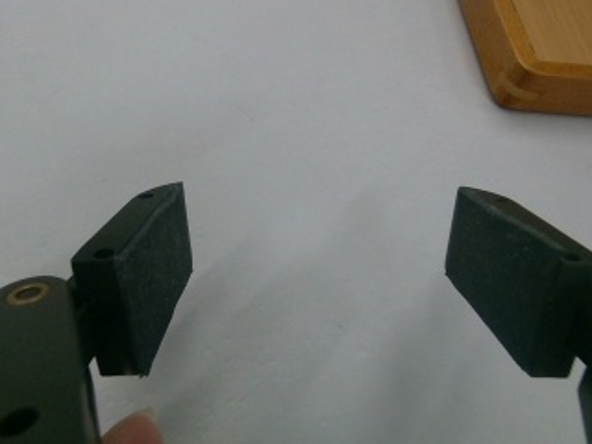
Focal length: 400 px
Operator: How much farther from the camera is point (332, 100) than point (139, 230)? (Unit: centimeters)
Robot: 9.1
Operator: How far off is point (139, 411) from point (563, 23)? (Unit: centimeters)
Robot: 21.3
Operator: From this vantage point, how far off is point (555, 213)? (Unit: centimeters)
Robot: 15.1
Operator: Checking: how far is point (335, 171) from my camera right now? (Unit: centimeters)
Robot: 14.9
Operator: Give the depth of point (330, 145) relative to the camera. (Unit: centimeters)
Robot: 15.4
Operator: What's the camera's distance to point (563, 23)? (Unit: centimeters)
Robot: 16.8
